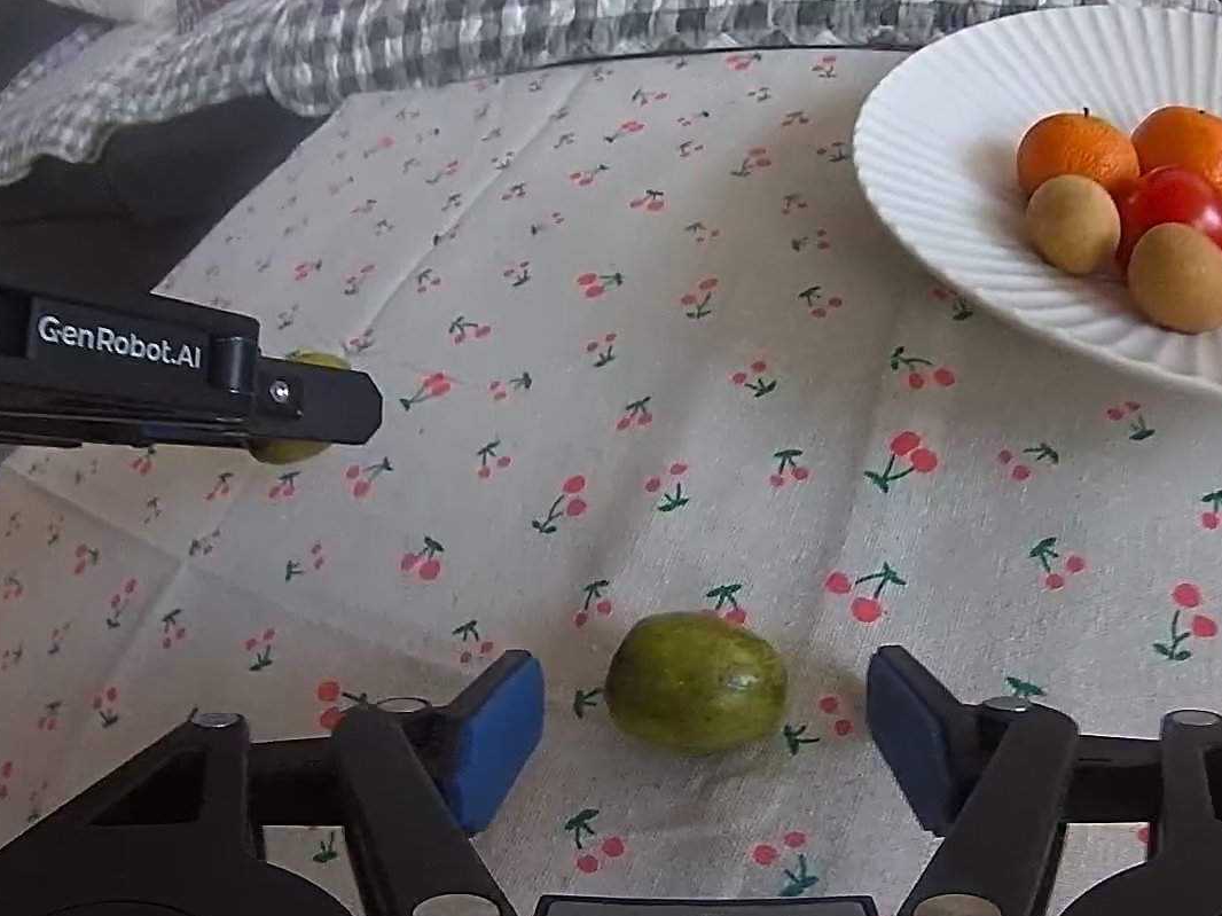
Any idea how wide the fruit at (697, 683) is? approximately 3.4 cm
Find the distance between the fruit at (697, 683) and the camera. approximately 15.2 cm
